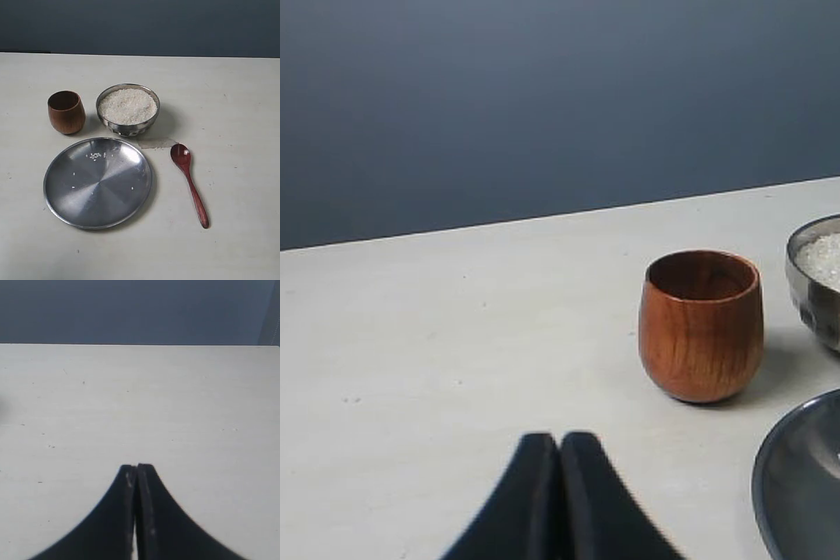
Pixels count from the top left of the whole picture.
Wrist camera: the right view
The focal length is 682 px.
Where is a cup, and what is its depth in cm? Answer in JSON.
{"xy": [700, 324], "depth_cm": 37.8}
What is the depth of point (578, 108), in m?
0.964
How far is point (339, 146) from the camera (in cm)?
94.9
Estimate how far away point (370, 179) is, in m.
0.977
